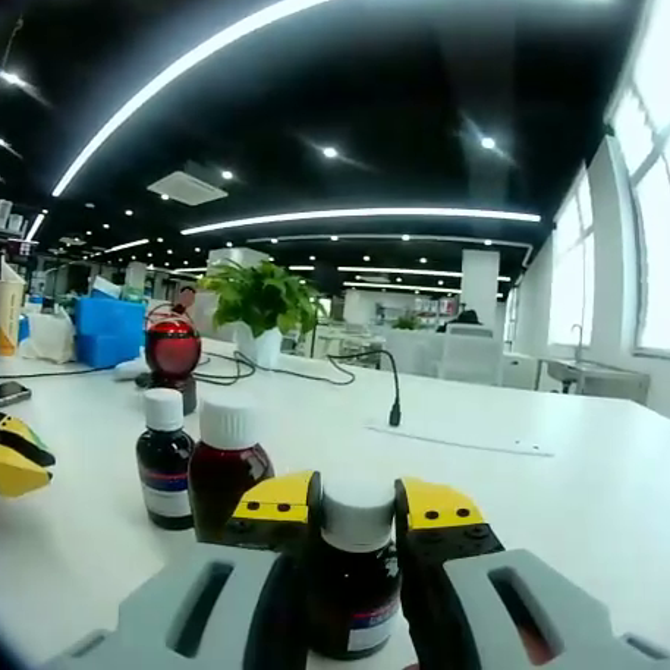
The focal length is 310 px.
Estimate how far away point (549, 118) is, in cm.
200.2
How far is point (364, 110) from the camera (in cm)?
236.1
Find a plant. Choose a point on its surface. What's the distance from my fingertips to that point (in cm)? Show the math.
Where the fingertips would meet: at (394, 454), depth ≈ 12.8 cm
Plant: at (263, 296), depth ≈ 81.4 cm
Forward = object depth - fingertip depth = 81.4 - 12.8 = 68.6 cm
Right of the fingertips ≈ -30.0 cm
Down from the fingertips ≈ -14.0 cm
Distance = sqrt(forward^2 + right^2 + down^2) = sqrt(68.6^2 + (-30.0)^2 + (-14.0)^2) = 76.2 cm
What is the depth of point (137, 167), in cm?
288.4
